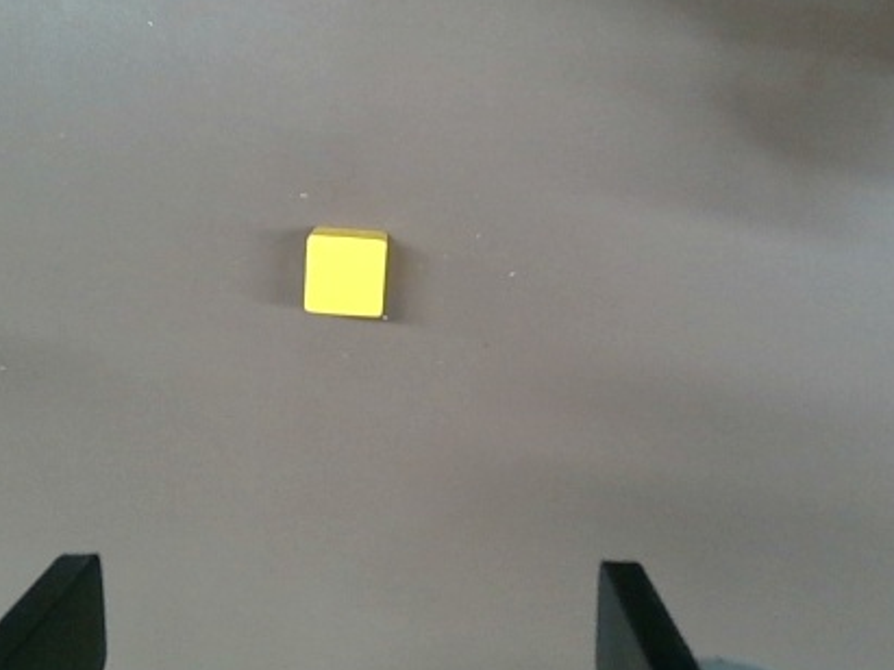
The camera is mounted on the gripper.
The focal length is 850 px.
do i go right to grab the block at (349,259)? No.
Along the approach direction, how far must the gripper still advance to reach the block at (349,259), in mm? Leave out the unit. 366
